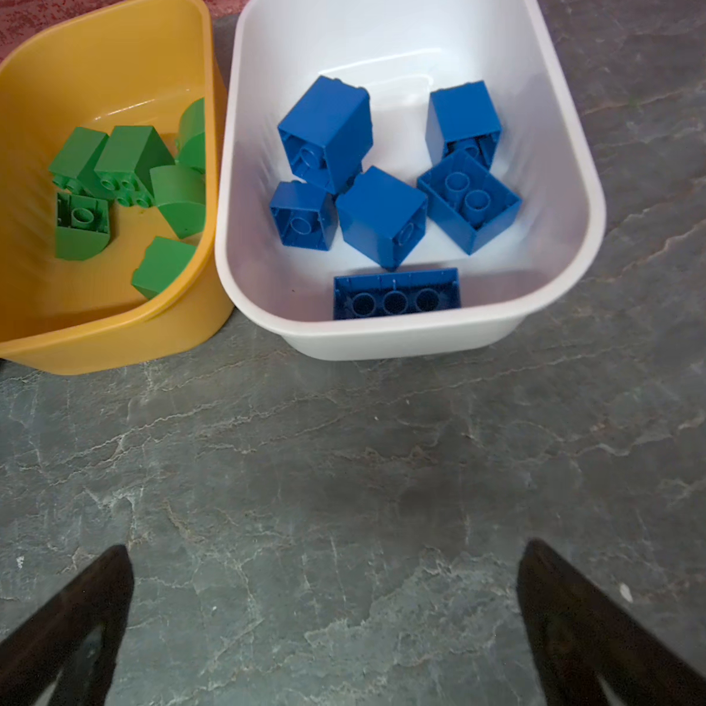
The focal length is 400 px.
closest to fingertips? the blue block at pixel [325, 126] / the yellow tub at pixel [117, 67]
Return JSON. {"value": "blue block"}
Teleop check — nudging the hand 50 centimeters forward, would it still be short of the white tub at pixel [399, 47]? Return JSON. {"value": false}
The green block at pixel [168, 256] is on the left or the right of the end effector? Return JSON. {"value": "left"}
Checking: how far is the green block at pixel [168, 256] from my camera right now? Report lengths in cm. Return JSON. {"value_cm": 22.8}
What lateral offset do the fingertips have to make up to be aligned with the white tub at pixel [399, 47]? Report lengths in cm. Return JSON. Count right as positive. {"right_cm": 6.1}
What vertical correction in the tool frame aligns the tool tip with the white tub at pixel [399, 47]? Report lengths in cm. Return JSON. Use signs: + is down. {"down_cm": -13.6}
